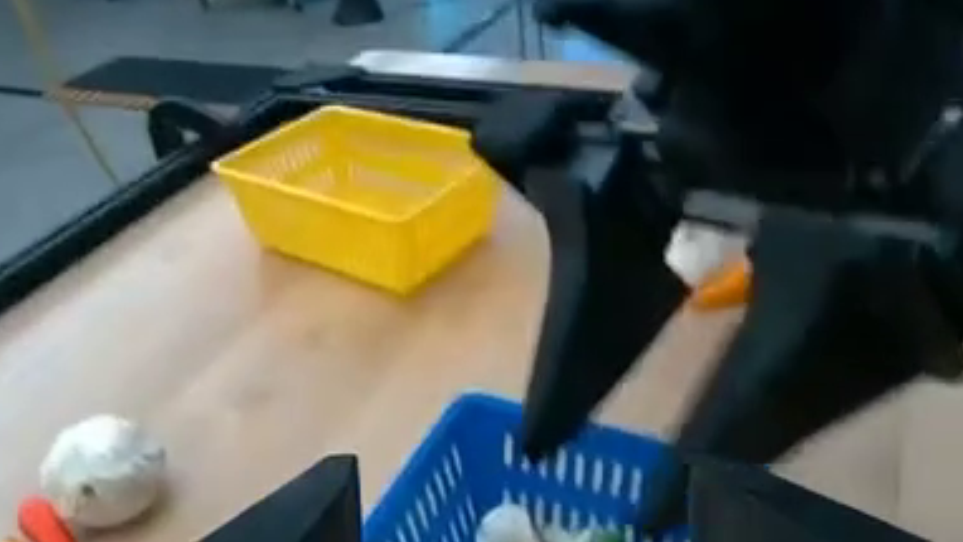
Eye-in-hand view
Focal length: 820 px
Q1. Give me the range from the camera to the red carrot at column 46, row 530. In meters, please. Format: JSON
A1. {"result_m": 0.332}

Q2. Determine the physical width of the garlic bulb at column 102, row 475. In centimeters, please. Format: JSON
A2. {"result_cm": 4.5}

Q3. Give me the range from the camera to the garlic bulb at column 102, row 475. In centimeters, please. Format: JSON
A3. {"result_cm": 32.6}

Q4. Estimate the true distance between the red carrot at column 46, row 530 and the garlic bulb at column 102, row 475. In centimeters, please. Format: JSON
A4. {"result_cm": 3.5}

